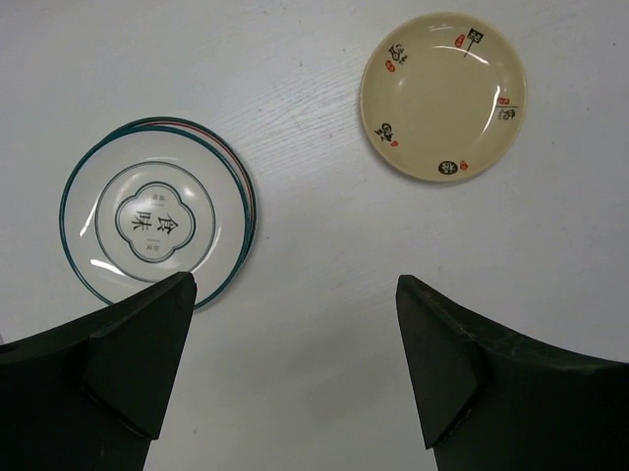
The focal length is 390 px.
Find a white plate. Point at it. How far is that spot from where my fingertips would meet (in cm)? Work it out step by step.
Where the fingertips would meet: at (293, 282), depth ≈ 14.9 cm
White plate: at (153, 201), depth ≈ 36.9 cm
Forward = object depth - fingertip depth = 36.9 - 14.9 = 22.0 cm
Right of the fingertips ≈ -14.2 cm
Down from the fingertips ≈ -5.3 cm
Distance = √(forward² + right² + down²) = √(22.0² + (-14.2)² + (-5.3)²) = 26.7 cm
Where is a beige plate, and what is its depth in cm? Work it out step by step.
Pixel: (444, 85)
Edges: (361, 97), (526, 97)
Apparent size = 526 - 361 = 165 px
Actual size ≈ 15.2 cm
Distance = focal length · actual size / apparent size = 390 · 15.2 / 165 = 35.9 cm
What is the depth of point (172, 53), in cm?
36.8
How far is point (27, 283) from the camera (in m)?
0.39
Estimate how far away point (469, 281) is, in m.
0.38
